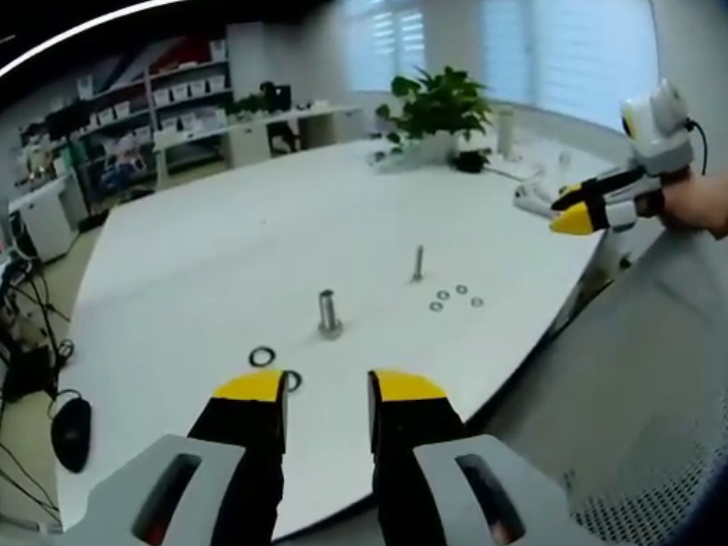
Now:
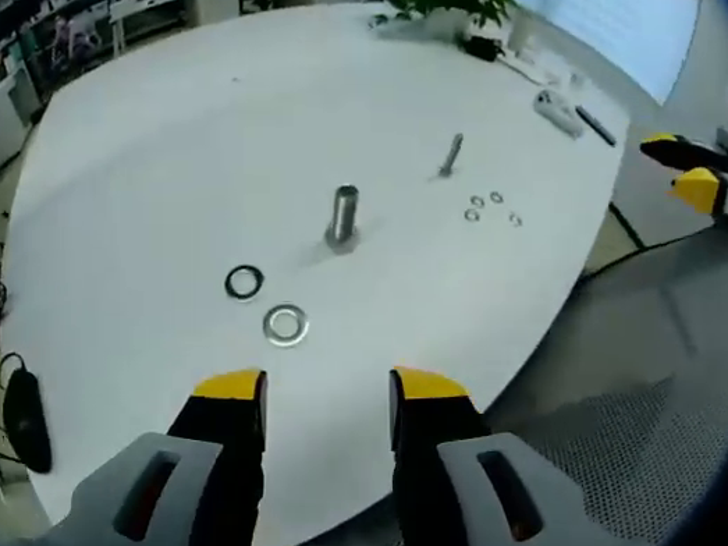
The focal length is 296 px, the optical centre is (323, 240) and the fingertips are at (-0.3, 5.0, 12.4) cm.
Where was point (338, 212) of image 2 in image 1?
[323, 309]
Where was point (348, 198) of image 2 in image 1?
[328, 298]
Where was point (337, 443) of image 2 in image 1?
[321, 460]
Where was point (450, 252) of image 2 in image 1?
[414, 334]
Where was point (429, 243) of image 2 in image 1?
[398, 328]
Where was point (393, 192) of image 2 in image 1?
[373, 296]
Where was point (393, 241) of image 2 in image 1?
[371, 329]
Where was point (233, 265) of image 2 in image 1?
[254, 347]
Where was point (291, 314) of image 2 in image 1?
[292, 377]
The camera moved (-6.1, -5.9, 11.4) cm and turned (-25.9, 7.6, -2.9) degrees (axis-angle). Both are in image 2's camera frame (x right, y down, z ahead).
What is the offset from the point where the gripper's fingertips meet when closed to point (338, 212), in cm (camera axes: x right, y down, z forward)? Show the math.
In image 1: (323, 309)
Lens distortion: small
Without the rotation = (323, 309) rotated by (25.9, -7.6, 2.9) degrees = (283, 172)
Disparity in x = 283 - 338 = -55 px
Pixels from centre = 283 - 323 = -40 px
Depth = (focal length * move right - pixels from centre * move ahead) / disparity = (296 * (-6.1) - (-40) * 11.4) / (-55) = (-1805.6 - (-456)) / (-55) = -1349.6 / (-55) = 24.5 cm
Right of the camera = (x - centre x) * depth / focal length = (338 - 323) * 24.5 / 296 = 1.2 cm
Down from the camera = (y - centre y) * depth / focal length = (212 - 240) * 24.5 / 296 = -2.3 cm
Offset = (right, down, depth) - fingertips = (1.2, -2.3, 24.5) - (-0.3, 5.0, 12.4) = (1.5, -7.3, 12.1) cm
If I closed now, would that point be between the fingertips? no
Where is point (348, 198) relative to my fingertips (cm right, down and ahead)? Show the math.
In image 1: (328, 298)
Lens distortion: small
Without the rotation = (328, 298) rotated by (25.9, -7.6, 2.9) degrees = (288, 161)
Disparity in x = 288 - 348 = -60 px
Pixels from centre = 288 - 323 = -35 px
Depth = (focal length * move right - pixels from centre * move ahead) / disparity = (296 * (-6.1) - (-35) * 11.4) / (-60) = (-1805.6 - (-399)) / (-60) = -1406.6 / (-60) = 23.4 cm
Right of the camera = (x - centre x) * depth / focal length = (348 - 323) * 23.4 / 296 = 2.0 cm
Down from the camera = (y - centre y) * depth / focal length = (198 - 240) * 23.4 / 296 = -3.3 cm
Offset = (right, down, depth) - fingertips = (2.0, -3.3, 23.4) - (-0.3, 5.0, 12.4) = (2.3, -8.3, 11.0) cm
If I closed now, would that point be between the fingertips? no
